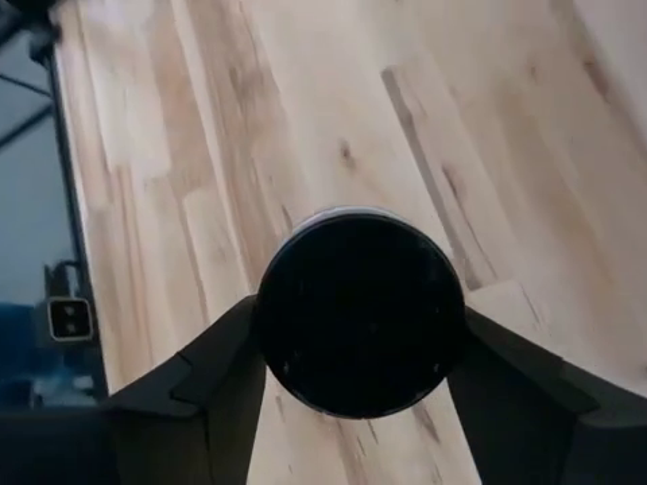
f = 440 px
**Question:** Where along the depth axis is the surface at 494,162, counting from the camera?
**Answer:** Looks like 32.5 centimeters.

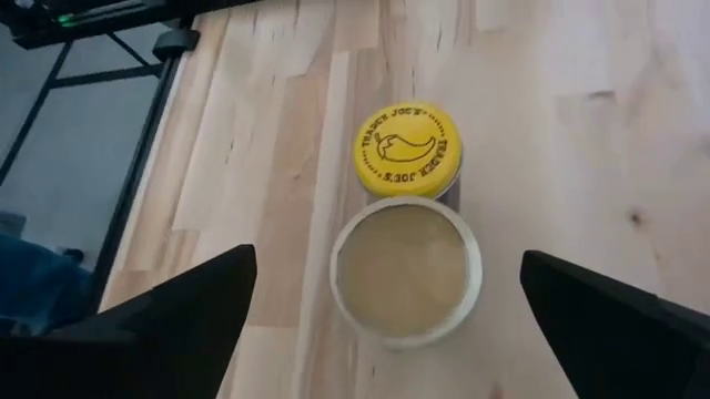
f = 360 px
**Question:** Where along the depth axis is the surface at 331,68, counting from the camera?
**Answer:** Looks like 33.7 centimeters.

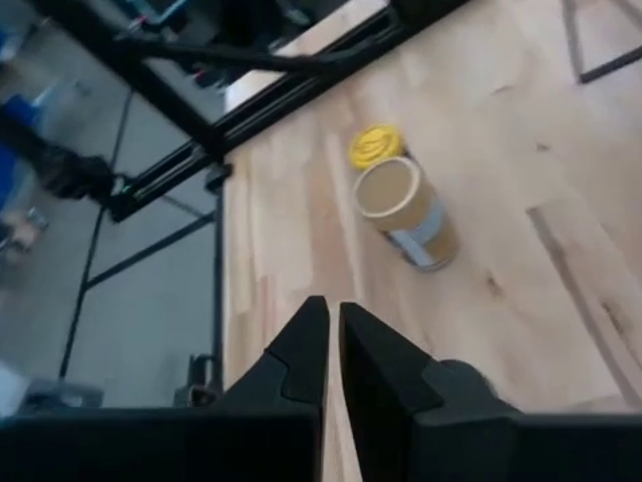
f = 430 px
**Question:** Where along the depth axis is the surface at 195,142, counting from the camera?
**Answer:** Looks like 70.2 centimeters.

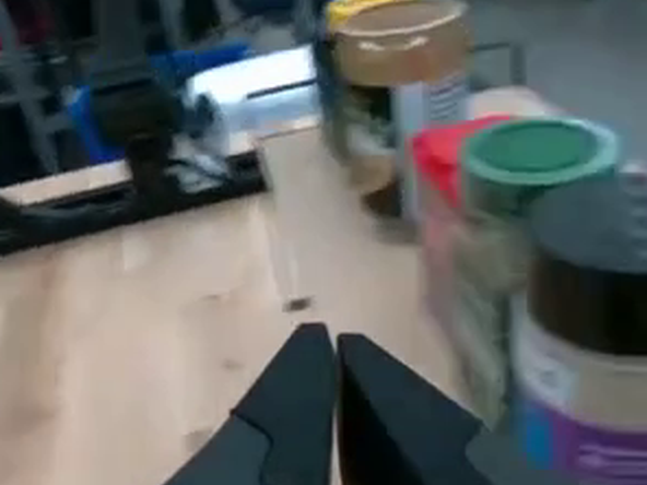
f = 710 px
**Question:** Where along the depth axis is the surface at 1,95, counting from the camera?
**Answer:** Looks like 264.5 centimeters.

